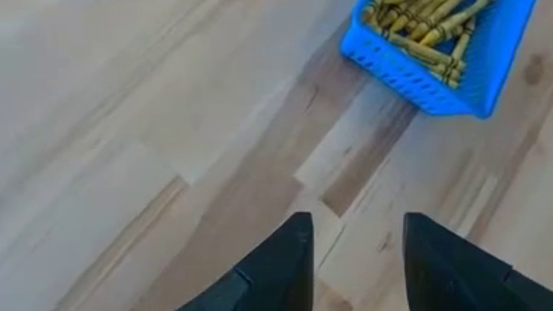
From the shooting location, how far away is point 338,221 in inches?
12.17

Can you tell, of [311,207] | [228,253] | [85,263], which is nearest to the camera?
[85,263]

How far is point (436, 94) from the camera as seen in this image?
300 millimetres

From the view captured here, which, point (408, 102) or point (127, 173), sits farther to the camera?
point (408, 102)

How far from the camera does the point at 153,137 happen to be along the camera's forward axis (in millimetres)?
285

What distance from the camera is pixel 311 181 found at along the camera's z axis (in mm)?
309

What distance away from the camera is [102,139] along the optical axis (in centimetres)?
27.7

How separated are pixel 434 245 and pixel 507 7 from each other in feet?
1.07

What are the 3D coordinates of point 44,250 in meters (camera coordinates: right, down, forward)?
(-0.125, 0.052, 0.259)

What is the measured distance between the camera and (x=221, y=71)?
1.001 ft

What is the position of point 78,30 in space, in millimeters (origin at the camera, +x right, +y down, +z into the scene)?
(-117, -75, 285)

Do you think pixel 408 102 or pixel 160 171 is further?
pixel 408 102

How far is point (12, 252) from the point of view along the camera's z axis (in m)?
0.26

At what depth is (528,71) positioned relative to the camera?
15.10 inches

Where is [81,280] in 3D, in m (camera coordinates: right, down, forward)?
(-0.106, 0.069, 0.261)

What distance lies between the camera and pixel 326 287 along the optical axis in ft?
0.98

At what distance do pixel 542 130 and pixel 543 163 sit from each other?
2.9 centimetres

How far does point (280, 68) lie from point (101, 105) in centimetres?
11.6

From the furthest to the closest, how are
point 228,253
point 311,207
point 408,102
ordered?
point 408,102, point 311,207, point 228,253

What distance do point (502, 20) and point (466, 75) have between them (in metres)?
0.05

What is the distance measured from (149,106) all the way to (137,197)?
0.06 metres

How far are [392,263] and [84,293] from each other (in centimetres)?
19.4

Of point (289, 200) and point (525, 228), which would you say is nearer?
point (289, 200)
